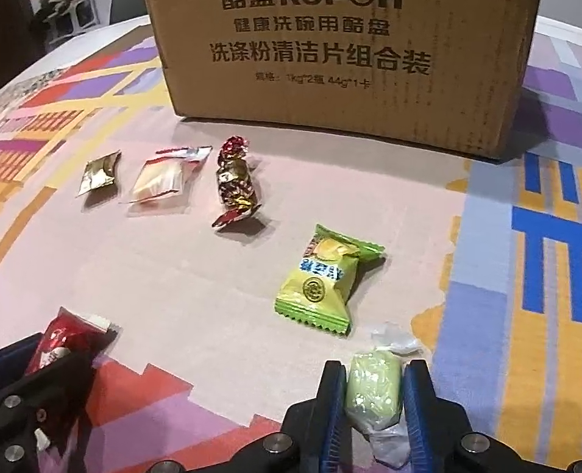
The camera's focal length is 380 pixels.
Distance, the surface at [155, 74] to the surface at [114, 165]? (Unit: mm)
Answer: About 189 mm apart.
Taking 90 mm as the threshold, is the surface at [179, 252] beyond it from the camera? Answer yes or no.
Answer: yes
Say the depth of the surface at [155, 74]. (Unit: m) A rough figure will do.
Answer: The surface at [155, 74] sits about 0.38 m away.
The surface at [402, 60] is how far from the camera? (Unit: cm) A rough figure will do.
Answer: 17 cm.
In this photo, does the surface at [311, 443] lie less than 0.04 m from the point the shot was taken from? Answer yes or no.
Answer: no
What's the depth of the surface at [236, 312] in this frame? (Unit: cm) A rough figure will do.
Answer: About 15 cm from the camera.
